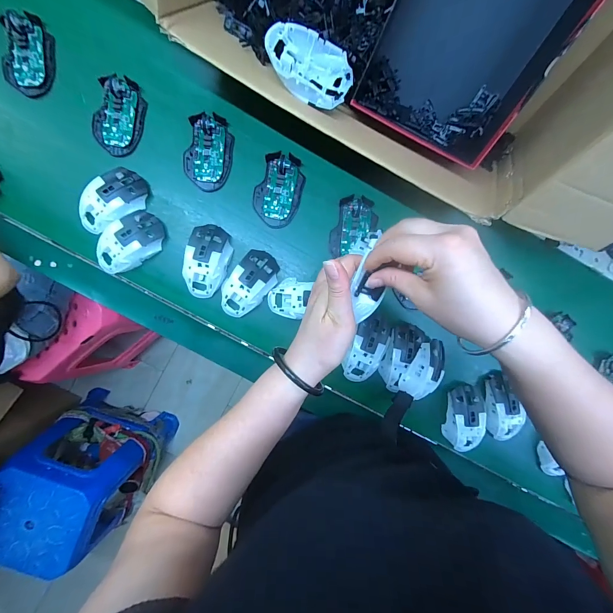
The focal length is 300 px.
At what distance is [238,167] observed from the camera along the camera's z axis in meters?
0.492

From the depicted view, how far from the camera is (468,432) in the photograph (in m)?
0.498

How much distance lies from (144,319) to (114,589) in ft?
1.190

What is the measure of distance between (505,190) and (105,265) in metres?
0.605

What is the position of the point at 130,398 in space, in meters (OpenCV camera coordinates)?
(-0.746, 0.390, 1.269)

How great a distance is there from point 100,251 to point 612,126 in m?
0.653

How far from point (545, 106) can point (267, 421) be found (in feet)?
1.911

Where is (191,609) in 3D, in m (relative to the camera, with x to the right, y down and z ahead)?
(-0.062, 0.164, 0.163)

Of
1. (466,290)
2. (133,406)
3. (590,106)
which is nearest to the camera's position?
(466,290)

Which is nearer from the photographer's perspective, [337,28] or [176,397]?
[337,28]

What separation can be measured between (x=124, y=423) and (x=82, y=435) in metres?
0.136

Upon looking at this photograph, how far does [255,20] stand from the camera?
406 millimetres

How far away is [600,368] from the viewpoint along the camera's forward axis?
0.535m

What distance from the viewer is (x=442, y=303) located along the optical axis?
219mm

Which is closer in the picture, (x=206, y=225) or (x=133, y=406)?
(x=206, y=225)

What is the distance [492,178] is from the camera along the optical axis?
17.76 inches

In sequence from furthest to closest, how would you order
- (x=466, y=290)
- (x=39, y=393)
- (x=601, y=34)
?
(x=39, y=393)
(x=601, y=34)
(x=466, y=290)

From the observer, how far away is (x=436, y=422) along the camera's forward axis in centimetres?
53.0

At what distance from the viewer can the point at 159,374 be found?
127.2 cm

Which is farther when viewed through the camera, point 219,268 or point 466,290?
point 219,268

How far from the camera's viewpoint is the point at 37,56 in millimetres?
464

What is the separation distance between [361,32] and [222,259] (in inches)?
14.45

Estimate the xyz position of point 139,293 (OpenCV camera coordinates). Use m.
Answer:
(-0.275, -0.021, 0.493)
